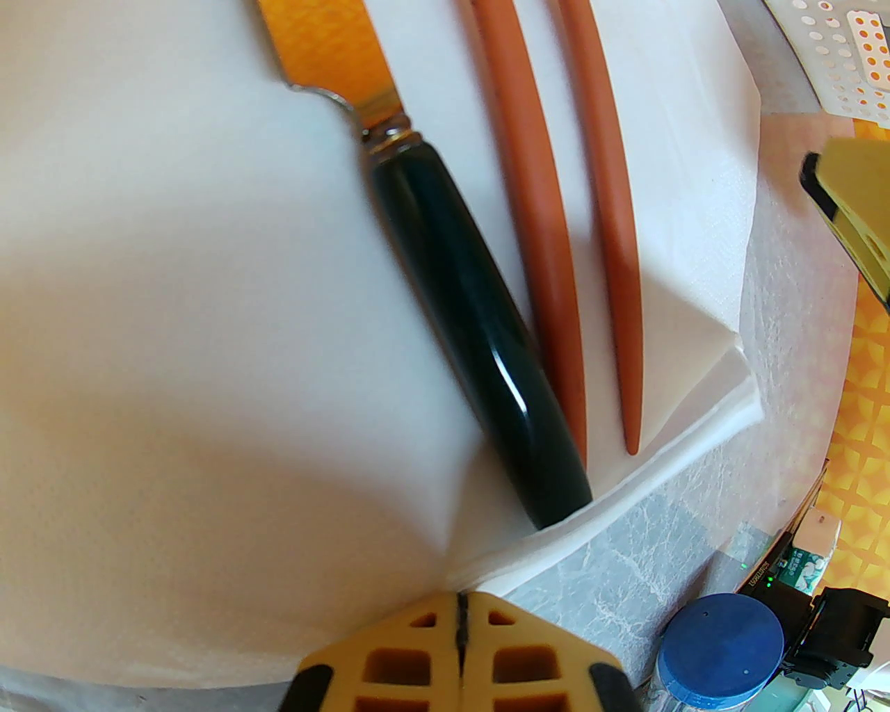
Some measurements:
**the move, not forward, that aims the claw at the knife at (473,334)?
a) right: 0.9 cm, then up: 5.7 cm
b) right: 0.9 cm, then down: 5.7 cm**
a

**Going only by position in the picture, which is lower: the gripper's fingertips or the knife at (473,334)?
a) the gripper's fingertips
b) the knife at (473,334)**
a

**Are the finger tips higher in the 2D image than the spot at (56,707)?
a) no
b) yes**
b

